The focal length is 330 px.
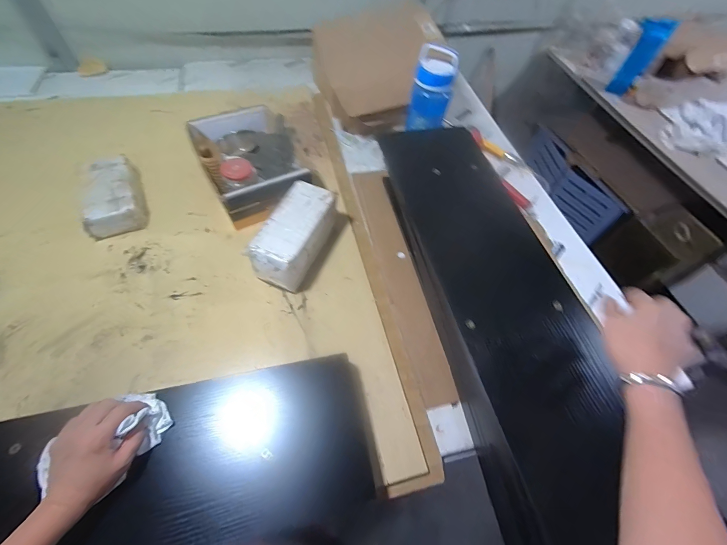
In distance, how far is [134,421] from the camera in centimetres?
45.0

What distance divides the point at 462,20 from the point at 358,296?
1.265 meters

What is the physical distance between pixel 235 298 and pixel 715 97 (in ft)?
6.683

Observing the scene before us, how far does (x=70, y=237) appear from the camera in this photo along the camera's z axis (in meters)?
0.774

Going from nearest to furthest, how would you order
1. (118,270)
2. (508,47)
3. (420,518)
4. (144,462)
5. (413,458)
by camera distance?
1. (144,462)
2. (413,458)
3. (118,270)
4. (420,518)
5. (508,47)

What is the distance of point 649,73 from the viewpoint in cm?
141.7

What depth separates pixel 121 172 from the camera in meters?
0.806

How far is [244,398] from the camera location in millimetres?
526

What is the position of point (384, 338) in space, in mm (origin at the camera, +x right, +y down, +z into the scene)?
(42, 132, 657)

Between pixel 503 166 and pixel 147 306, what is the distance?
100.9 cm

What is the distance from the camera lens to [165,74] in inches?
45.10

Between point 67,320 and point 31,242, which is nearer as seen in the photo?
point 67,320

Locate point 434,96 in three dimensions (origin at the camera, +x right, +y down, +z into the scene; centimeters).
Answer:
(17.8, -44.2, 82.2)

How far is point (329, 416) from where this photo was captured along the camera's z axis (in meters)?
0.537

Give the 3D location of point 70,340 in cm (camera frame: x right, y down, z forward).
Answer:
(-56.0, 13.0, 62.5)

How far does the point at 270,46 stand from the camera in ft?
4.022

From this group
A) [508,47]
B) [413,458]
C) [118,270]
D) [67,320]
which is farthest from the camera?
[508,47]

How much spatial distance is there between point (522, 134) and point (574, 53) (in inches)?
15.22

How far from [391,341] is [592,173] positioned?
146.5 cm

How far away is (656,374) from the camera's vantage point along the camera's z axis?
34.4cm

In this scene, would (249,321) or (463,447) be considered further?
(249,321)

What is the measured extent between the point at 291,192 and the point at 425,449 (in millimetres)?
569

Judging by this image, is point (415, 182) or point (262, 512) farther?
point (415, 182)
